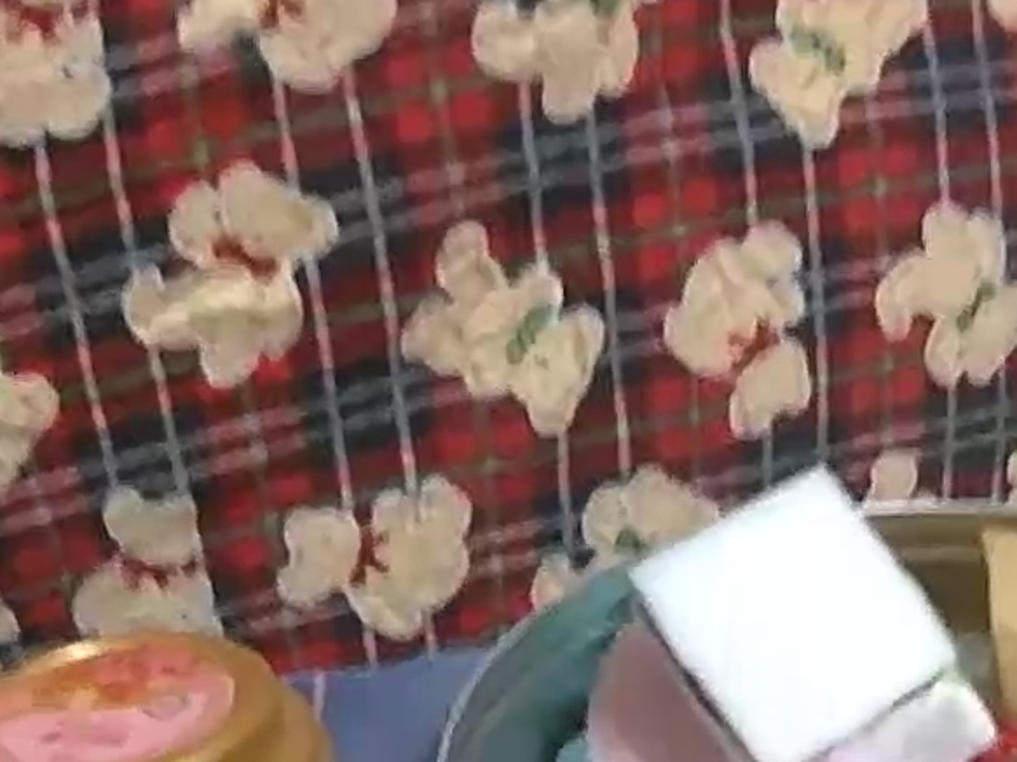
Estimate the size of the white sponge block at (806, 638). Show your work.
Actual size ≈ 5.7 cm
Edge pixels: (726, 518), (865, 726)
Size in the image = √((865 - 726)² + (726 - 518)²) = 250 px
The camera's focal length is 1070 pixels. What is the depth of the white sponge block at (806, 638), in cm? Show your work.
Distance = focal length × actual size / size in the image = 1070 × 5.7 / 250 = 24.4 cm
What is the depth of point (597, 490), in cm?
41.5
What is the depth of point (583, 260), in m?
0.383
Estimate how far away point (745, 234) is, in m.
0.389
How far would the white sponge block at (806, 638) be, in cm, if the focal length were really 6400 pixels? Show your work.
Distance = focal length × actual size / size in the image = 6400 × 5.7 / 250 = 145.9 cm
